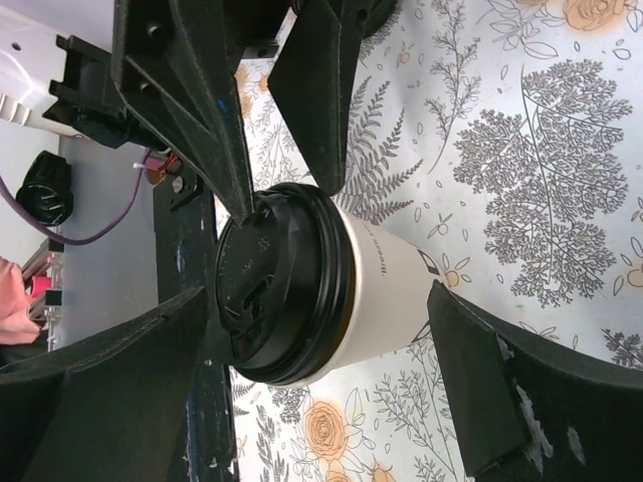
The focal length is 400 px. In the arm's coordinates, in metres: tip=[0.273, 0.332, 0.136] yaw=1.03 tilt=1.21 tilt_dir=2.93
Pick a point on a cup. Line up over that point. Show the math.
Cup: at (319, 291)
Spot straight below the gripper: (318, 296)
Offset right in the image ≈ 0.002 m
Offset up in the image ≈ 0.001 m
Image right, in the arm's axes = (cos(yaw), sin(yaw)) = (cos(1.03), sin(1.03)) = (0.515, 0.857)
Image up, in the arm's axes = (-sin(yaw), cos(yaw)) = (-0.857, 0.515)
Move = offset right × image right + offset up × image up = 0.002 × (0.515, 0.857) + 0.001 × (-0.857, 0.515) = (0.000, 0.002) m
Target = tip + move = (0.273, 0.332) + (0.000, 0.002) = (0.273, 0.334) m
Length of the move = √(0.000² + 0.002²) = 0.002 m
Lined up before moving (within 0.02 m)? 0.002 < 0.02, so yes
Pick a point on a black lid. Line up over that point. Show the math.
Black lid: at (284, 261)
Spot straight below the gripper: (318, 296)
Offset right in the image ≈ -0.009 m
Offset up in the image ≈ 0.012 m
Image right, in the arm's axes = (cos(yaw), sin(yaw)) = (cos(1.03), sin(1.03)) = (0.515, 0.857)
Image up, in the arm's axes = (-sin(yaw), cos(yaw)) = (-0.857, 0.515)
Move = offset right × image right + offset up × image up = -0.009 × (0.515, 0.857) + 0.012 × (-0.857, 0.515) = (-0.015, -0.002) m
Target = tip + move = (0.273, 0.332) + (-0.015, -0.002) = (0.258, 0.330) m
Length of the move = √((-0.015)² + (-0.002)²) = 0.015 m
Lined up before moving (within 0.02 m)? 0.015 < 0.02, so yes
